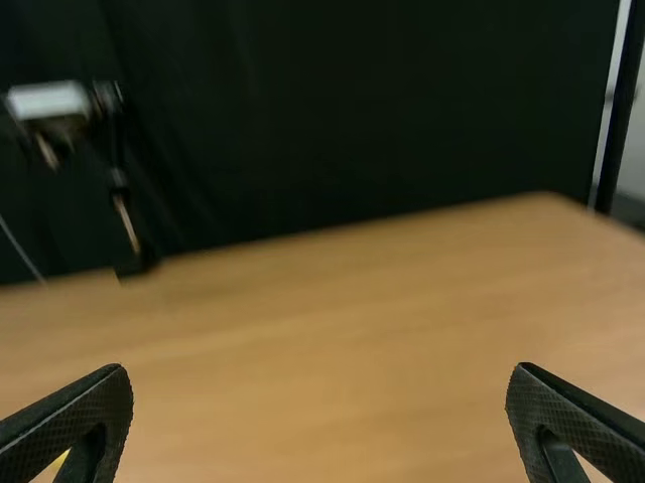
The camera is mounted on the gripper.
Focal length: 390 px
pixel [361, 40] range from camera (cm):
66.6
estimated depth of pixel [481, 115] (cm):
73.5
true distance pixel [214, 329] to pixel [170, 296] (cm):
12.0
